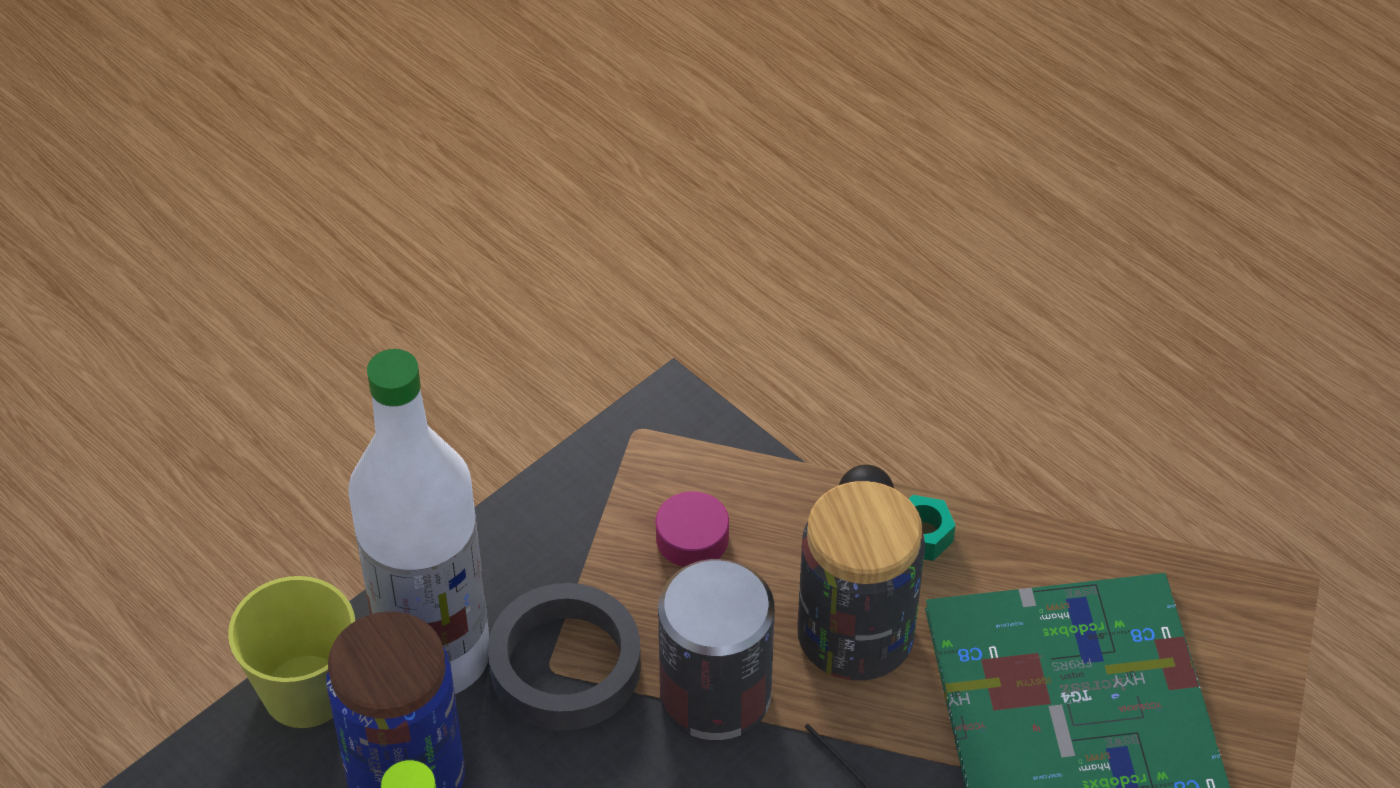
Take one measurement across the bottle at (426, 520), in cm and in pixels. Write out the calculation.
Physical size ≈ 7.4 cm
Endpoints: (355, 529), (474, 514)
Apparent size = √((474 − 355)² + (529 − 514)²) = 120 px
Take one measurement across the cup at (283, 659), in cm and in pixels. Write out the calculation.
Physical size ≈ 9.2 cm
Endpoints: (271, 714), (302, 576)
Apparent size = √((302 − 271)² + (714 − 576)²) = 141 px
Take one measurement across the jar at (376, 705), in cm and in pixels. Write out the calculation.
Physical size ≈ 7.4 cm
Endpoints: (332, 712), (454, 695)
Apparent size = √((454 − 332)² + (712 − 695)²) = 123 px
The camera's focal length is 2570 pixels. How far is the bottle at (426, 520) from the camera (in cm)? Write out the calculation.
Depth = focal length × physical size / apparent size = 2570 × 7.4 / 120 = 158.5 cm
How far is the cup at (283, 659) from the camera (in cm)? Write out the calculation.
Depth = focal length × physical size / apparent size = 2570 × 9.2 / 141 = 167.7 cm
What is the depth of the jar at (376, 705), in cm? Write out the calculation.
Depth = focal length × physical size / apparent size = 2570 × 7.4 / 123 = 154.6 cm
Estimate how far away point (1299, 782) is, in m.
2.620
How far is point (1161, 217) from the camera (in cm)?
310.9
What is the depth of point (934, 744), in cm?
168.6
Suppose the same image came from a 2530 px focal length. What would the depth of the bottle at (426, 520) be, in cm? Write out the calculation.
Depth = focal length × physical size / apparent size = 2530 × 7.4 / 120 = 156.0 cm
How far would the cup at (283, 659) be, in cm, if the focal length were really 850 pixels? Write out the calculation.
Depth = focal length × physical size / apparent size = 850 × 9.2 / 141 = 55.5 cm
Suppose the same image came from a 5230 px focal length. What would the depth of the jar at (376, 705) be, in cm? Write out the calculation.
Depth = focal length × physical size / apparent size = 5230 × 7.4 / 123 = 314.7 cm
